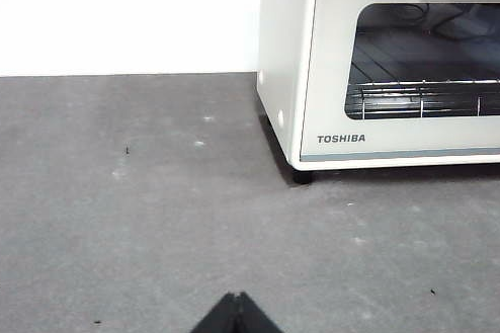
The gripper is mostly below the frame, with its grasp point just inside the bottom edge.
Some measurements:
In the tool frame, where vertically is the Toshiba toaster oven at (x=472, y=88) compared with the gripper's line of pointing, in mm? 35 up
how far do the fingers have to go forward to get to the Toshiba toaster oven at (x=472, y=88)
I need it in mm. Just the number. 293
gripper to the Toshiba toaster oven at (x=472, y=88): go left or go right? right
